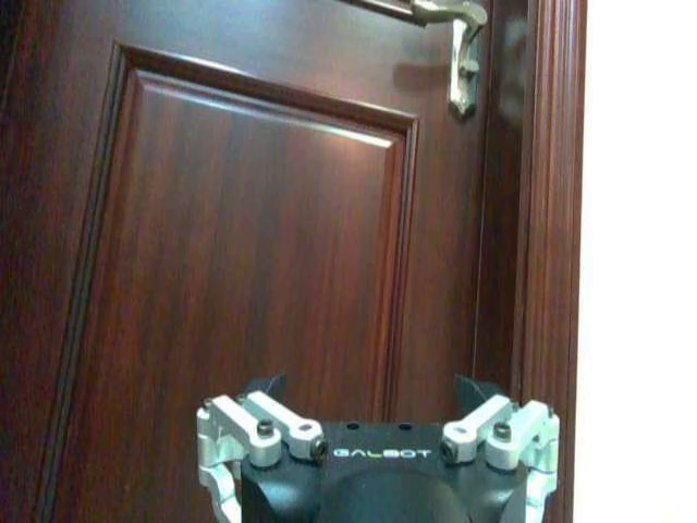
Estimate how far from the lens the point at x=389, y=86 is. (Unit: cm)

Roughly 55.1 cm from the viewpoint.

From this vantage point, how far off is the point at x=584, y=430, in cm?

About 44.8 cm from the camera.

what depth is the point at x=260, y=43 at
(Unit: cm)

About 51.8 cm from the camera.

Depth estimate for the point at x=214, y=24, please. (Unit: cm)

The point at x=214, y=24 sits about 50.8 cm away.

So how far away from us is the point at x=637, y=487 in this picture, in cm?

Approximately 45.1 cm.

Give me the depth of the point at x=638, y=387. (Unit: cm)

Close to 46.7 cm.

